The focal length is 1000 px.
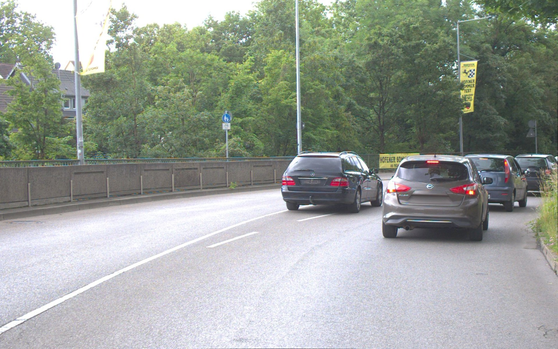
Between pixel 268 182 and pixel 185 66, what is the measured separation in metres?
21.7

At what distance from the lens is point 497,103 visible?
73852 mm

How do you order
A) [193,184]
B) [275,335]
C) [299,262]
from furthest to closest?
1. [193,184]
2. [299,262]
3. [275,335]

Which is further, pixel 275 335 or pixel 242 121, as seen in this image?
pixel 242 121

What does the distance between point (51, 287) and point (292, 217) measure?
11.9 meters

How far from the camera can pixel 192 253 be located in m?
15.0

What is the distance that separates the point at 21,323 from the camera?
8757 mm

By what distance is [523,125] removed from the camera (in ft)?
261

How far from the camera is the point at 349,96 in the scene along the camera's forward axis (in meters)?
59.8

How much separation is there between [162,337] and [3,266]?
5.28 metres

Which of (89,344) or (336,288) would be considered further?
(336,288)

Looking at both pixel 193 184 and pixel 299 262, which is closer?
pixel 299 262

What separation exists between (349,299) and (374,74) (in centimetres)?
5457

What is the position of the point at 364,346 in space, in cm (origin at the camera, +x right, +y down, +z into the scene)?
(72, 144, 819)

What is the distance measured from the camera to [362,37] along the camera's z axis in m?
74.1

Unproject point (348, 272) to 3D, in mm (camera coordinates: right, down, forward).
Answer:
(934, 1312, 13035)

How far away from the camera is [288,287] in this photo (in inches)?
453

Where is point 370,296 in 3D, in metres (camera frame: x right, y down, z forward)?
(1.04, 1.38, 11.01)

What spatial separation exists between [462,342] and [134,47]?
3833 cm

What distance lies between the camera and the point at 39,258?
1393cm

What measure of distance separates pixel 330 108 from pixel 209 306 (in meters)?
46.7

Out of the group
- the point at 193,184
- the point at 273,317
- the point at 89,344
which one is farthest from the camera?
the point at 193,184

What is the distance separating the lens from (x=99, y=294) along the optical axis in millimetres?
10728
